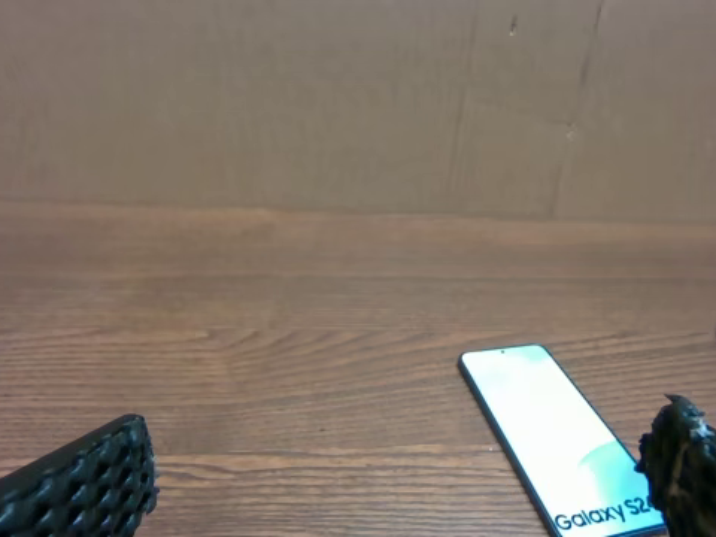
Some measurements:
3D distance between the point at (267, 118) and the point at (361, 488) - 17.1 inches.
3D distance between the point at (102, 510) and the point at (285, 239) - 18.5 inches.
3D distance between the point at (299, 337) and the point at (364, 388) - 3.0 inches.
